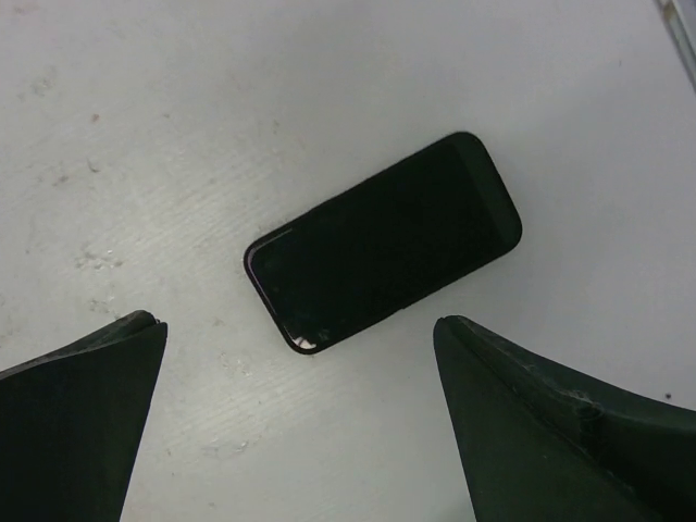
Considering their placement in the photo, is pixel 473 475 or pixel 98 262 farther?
pixel 98 262

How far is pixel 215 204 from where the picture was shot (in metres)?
0.275

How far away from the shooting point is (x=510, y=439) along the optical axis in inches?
3.82

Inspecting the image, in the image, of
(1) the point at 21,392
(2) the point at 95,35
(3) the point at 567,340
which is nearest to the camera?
(1) the point at 21,392

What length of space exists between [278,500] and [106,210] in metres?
0.212

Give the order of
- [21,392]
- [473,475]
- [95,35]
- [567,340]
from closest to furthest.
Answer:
[21,392] < [473,475] < [95,35] < [567,340]

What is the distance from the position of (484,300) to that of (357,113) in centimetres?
13.4

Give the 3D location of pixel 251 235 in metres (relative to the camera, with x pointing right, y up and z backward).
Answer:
(-0.058, 0.015, -0.278)

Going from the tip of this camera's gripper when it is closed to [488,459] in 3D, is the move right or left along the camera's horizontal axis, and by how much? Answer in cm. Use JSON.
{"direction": "right", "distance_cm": 4.7}

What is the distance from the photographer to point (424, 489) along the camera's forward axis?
0.998ft

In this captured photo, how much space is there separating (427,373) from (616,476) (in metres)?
0.233

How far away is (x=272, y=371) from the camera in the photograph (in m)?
0.289

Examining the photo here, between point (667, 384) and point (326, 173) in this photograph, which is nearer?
point (326, 173)

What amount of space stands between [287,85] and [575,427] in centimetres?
24.3

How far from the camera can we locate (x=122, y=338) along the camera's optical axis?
0.109 m

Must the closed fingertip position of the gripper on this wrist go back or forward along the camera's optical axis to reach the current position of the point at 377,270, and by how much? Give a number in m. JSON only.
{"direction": "forward", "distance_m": 0.125}

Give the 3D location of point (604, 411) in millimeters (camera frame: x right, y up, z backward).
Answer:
(38, -22, -73)

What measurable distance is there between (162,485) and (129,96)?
0.242 metres

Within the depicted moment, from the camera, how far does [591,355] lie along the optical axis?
0.301 meters

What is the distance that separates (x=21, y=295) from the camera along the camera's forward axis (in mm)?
272

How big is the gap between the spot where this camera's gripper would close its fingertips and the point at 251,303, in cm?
14.1

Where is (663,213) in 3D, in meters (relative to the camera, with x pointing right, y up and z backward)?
(0.186, 0.028, -0.294)

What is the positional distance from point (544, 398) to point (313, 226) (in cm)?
19.6

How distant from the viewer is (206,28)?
0.263 m

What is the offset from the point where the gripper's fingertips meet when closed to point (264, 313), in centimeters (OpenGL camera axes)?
(-3.5, -1.4, -13.6)

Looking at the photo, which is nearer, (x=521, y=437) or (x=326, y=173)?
(x=521, y=437)

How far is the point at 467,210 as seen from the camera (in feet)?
0.894
